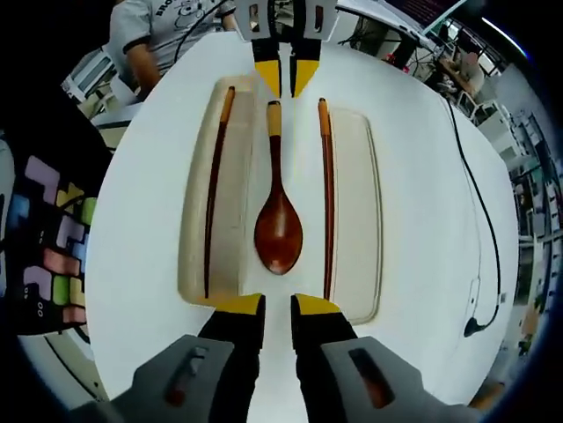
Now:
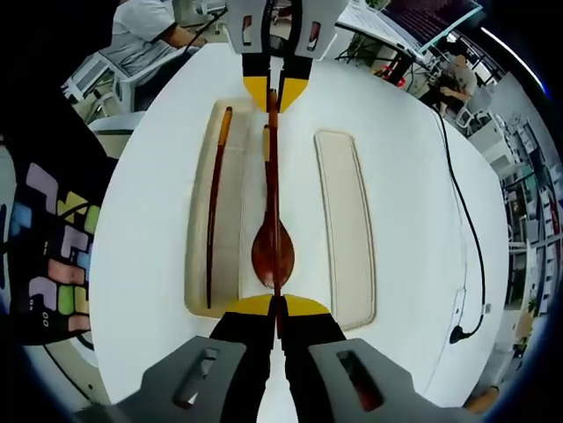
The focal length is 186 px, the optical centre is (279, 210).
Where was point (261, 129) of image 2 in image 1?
[265, 105]
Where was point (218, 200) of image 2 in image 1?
[219, 179]
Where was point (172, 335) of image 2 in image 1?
[167, 327]
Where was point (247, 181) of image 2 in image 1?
[251, 159]
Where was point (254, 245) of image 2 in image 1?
[257, 227]
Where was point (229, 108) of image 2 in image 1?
[231, 88]
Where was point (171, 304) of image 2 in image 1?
[167, 293]
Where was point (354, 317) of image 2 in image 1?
[368, 310]
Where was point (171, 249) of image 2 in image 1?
[167, 233]
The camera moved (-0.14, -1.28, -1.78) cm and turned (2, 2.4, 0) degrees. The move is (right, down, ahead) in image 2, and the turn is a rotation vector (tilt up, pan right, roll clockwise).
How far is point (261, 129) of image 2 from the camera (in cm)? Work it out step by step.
In image 1: (265, 105)
Lens distortion: too large to triangulate
Depth ≈ 21.1 cm
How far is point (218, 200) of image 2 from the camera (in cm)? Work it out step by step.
In image 1: (219, 179)
Lens distortion: small
With the camera's turn undone = (219, 179) rotated by (-2, -2.4, 0) degrees = (211, 185)
Disparity in y = 185 - 200 = -15 px
Pixels from centre = 185 - 210 = -25 px
Depth = (focal length * move down - pixels from centre * move ahead) / disparity = (186 * (-1.28) - (-25) * (-1.78)) / (-15) = (-238.08 - 44.5) / (-15) = -282.58 / (-15) = 18.8 cm
